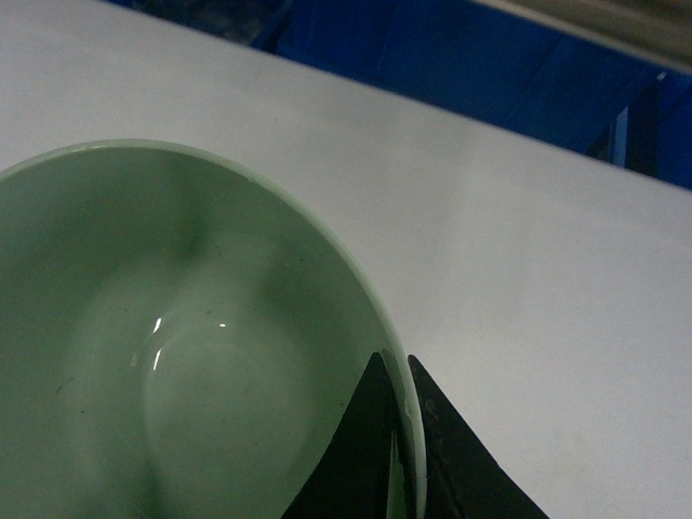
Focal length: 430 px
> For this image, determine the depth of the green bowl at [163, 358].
Approximately 12.6 cm.
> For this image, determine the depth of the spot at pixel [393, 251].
Approximately 24.8 cm.
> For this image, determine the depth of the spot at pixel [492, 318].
Approximately 24.3 cm.
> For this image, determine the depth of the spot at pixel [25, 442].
Approximately 11.2 cm.
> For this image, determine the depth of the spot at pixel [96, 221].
Approximately 10.4 cm.
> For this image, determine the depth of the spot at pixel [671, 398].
Approximately 23.8 cm.
